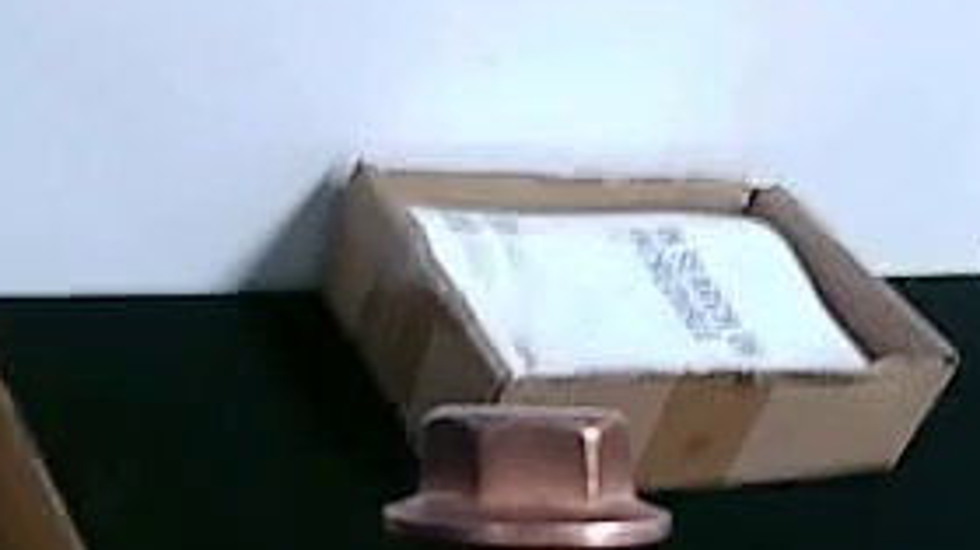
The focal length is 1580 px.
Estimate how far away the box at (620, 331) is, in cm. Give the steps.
Real size ~ 20.0 cm
Opposite edges: (342, 320), (947, 344)
Apparent size = sqrt((947 - 342)**2 + (344 - 320)**2) = 605 px
Depth = focal length * real size / apparent size = 1580 * 20.0 / 605 = 52.2 cm
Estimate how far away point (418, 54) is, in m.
0.463
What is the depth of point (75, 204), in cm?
43.0
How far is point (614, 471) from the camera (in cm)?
12.5
